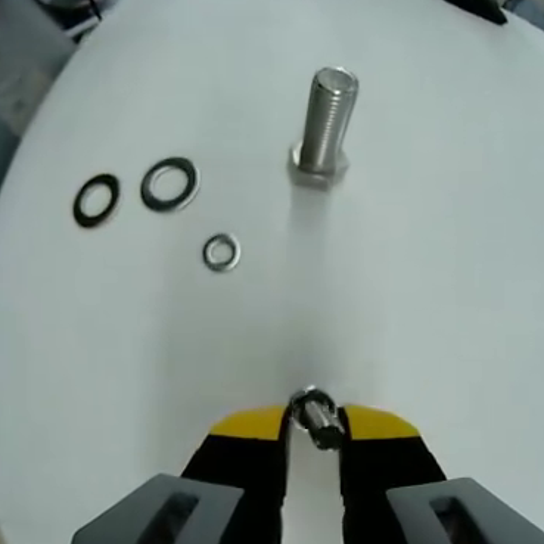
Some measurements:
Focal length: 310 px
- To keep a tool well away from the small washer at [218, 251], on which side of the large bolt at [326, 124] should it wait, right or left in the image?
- right
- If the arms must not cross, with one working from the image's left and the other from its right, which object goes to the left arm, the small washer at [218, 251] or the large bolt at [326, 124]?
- the small washer
